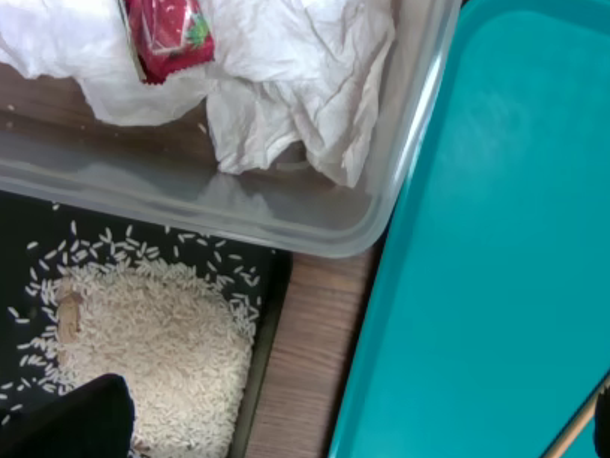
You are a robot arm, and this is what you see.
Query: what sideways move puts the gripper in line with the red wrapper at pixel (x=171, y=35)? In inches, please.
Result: left by 3.4 in
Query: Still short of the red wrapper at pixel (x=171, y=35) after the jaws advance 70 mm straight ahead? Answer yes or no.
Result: yes
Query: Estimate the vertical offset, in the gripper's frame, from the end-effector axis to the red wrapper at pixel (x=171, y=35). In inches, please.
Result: up by 2.2 in
